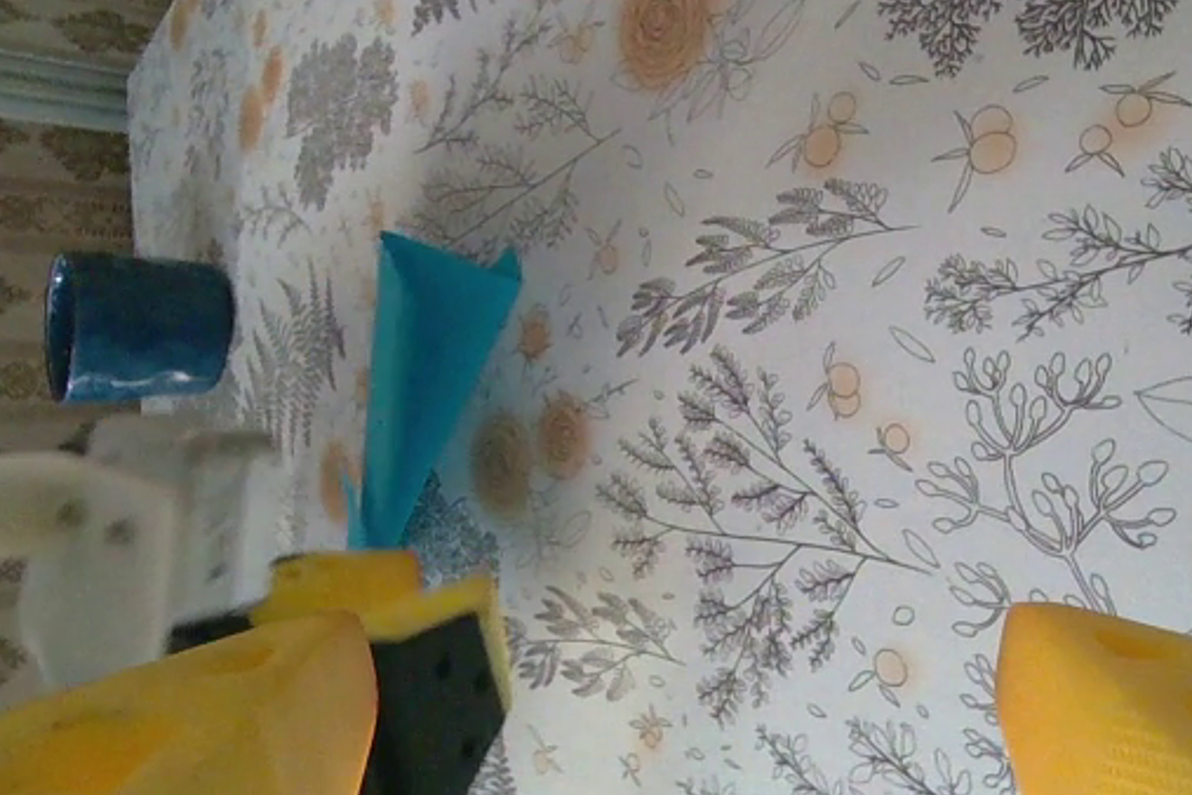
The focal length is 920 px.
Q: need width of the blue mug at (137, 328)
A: 10.9 centimeters
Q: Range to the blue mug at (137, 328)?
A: 52.3 centimeters
